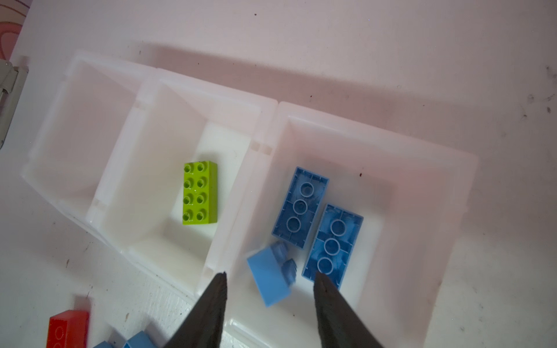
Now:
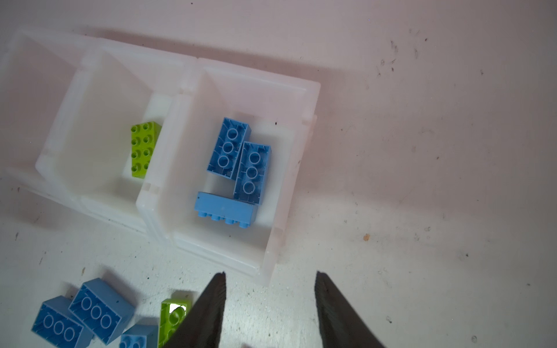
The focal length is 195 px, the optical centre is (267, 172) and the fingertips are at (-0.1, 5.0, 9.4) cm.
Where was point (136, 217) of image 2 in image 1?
[187, 285]
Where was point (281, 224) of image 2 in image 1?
out of view
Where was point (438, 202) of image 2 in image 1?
out of view
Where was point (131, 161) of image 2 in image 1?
[182, 205]
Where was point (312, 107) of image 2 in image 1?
[461, 194]
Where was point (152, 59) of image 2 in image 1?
[218, 98]
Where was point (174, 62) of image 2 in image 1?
[247, 105]
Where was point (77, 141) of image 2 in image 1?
[128, 189]
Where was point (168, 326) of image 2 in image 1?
out of view
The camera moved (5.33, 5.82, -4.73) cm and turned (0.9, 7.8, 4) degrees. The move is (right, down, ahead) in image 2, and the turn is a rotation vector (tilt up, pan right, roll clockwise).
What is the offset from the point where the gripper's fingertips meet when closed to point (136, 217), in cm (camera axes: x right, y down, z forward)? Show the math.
Match in image 1: (187, 285)
Lens distortion: small
Corrected for the turn = (187, 285) rotated by (-0.9, -7.8, -4) degrees = (162, 304)
Parallax in y = 304 - 217 = 87 px
Pixels from centre = 304 - 172 = 132 px
Depth = (focal length * move down - pixels from centre * move ahead) / parallax = (195 * 5.82 - 132 * (-4.73)) / 87 = (1134.9 - (-624.36)) / 87 = 1759.26 / 87 = 20.2 cm
Right of the camera ≈ -13.6 cm
Down from the camera ≈ 4.3 cm
From the fingertips = (right, down, depth) - fingertips = (-13.6, 4.3, 20.2) - (-0.1, 5.0, 9.4) = (-13.5, -0.7, 10.8) cm
Between the fingers? no
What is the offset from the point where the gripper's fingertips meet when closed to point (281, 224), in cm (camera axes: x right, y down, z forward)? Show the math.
Match in image 1: out of view, so can't triangulate
Depth ≈ 15.5 cm
Right of the camera ≈ 1.1 cm
Down from the camera ≈ 3.8 cm
From the fingertips = (right, down, depth) - fingertips = (1.1, 3.8, 15.5) - (-0.1, 5.0, 9.4) = (1.2, -1.2, 6.1) cm
Between the fingers? no
